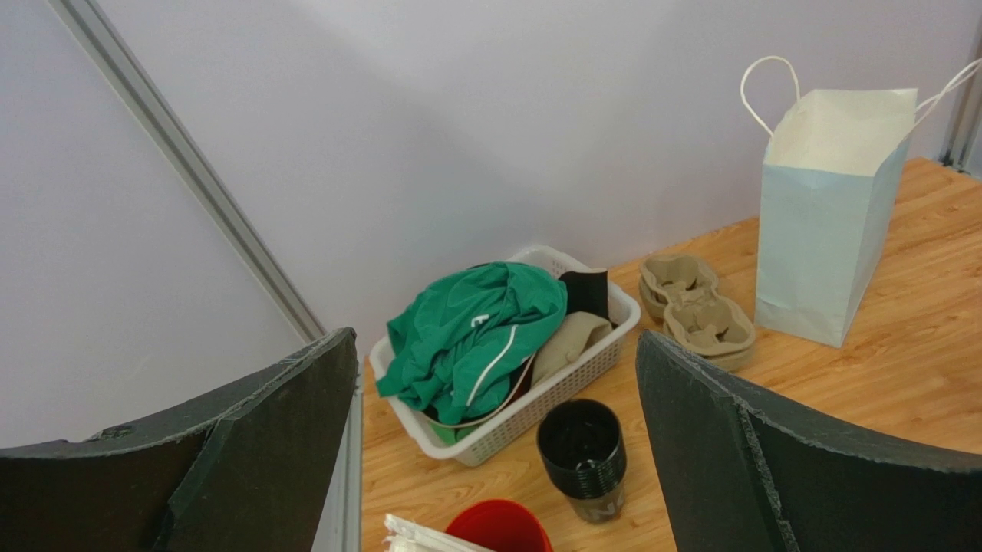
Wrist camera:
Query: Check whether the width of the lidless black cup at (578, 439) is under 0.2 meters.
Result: yes
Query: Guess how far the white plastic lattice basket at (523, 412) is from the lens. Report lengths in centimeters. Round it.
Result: About 65 centimeters.
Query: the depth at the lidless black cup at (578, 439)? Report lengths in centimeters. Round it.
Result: Roughly 57 centimeters.
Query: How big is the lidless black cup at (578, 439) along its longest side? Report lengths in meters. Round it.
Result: close to 0.14 meters
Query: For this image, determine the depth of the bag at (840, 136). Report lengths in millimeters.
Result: The bag at (840, 136) sits about 628 millimeters away.
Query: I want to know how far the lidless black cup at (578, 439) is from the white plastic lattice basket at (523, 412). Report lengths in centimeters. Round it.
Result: Roughly 10 centimeters.
